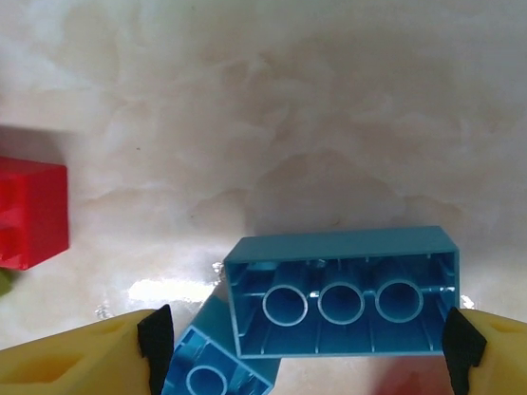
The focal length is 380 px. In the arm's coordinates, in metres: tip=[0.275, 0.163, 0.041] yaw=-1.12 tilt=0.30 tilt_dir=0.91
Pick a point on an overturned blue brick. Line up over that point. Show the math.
Overturned blue brick: at (342, 288)
Spot straight below the gripper: (310, 312)
Error right in the picture ≈ 0.008 m
Error up in the picture ≈ 0.004 m
Picture right, in the arm's axes = (cos(yaw), sin(yaw)) = (cos(-1.12), sin(-1.12)) = (0.436, -0.900)
Picture up, in the arm's axes = (-sin(yaw), cos(yaw)) = (0.900, 0.436)
Move = error right × picture right + error up × picture up = 0.008 × (0.436, -0.900) + 0.004 × (0.900, 0.436) = (0.007, -0.005) m
Target = tip + move = (0.275, 0.163) + (0.007, -0.005) = (0.282, 0.158) m
Distance to move = √(0.007² + (-0.005)²) = 0.009 m
Already lined up (within 0.02 m)? 0.009 < 0.02, so yes
